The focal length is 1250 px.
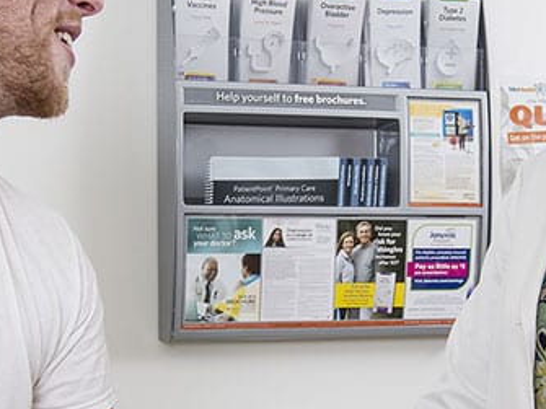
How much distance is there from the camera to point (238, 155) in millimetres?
2012

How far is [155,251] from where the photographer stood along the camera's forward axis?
2.02 m

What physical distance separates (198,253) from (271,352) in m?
0.24

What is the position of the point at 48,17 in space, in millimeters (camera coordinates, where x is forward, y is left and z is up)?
(1330, 240, 200)

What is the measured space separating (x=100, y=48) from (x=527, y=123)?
773mm

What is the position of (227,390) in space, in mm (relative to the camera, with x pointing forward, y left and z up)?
(2061, 75, -305)

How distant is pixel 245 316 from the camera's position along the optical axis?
201cm

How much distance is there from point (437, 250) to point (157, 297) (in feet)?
1.57

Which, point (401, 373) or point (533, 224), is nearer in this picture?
point (533, 224)

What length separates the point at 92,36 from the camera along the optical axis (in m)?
1.99

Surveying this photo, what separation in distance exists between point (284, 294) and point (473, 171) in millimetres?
390

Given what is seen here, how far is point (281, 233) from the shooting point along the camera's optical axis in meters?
2.02

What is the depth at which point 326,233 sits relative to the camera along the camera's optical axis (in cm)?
204

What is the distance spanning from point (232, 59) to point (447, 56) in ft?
1.23

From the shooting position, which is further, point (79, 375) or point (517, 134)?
point (517, 134)

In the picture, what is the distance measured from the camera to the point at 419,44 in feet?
6.91

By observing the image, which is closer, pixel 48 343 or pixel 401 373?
pixel 48 343

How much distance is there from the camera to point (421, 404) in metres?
1.56

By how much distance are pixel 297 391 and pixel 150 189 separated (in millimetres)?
423

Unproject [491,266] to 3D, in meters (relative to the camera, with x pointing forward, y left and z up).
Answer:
(1.57, -0.27, -0.08)

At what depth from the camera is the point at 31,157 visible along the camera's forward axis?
6.40ft
